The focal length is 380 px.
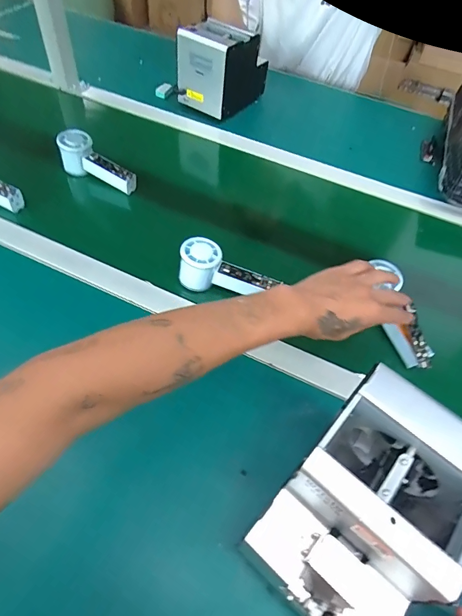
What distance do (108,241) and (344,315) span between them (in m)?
0.68

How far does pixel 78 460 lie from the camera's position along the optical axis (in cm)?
42.0

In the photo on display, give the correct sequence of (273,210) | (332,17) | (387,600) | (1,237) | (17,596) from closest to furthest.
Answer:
(387,600) < (17,596) < (1,237) < (332,17) < (273,210)

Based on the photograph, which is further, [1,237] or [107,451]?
[1,237]

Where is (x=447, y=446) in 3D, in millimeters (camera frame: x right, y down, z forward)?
(172, 110, 304)

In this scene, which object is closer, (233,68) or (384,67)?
(233,68)

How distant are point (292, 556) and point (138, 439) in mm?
224

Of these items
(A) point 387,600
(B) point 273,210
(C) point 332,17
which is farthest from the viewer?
(B) point 273,210

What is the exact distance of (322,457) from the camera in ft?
0.96

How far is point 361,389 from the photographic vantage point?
1.073 feet

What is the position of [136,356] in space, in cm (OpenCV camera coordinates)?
(-7.3, 3.7, 29.4)

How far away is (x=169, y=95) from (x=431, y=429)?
0.85m

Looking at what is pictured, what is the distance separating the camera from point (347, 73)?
3.323 ft

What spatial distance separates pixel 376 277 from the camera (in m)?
0.47

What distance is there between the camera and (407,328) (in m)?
0.50

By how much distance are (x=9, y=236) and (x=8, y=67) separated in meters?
1.30

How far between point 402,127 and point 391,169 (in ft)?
0.67

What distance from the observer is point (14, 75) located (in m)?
1.49

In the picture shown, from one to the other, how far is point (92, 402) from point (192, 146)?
0.79m

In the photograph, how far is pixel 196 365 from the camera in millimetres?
328

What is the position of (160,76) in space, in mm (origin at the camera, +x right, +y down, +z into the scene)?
(-324, -1068, 1769)

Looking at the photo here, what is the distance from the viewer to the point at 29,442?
0.775ft
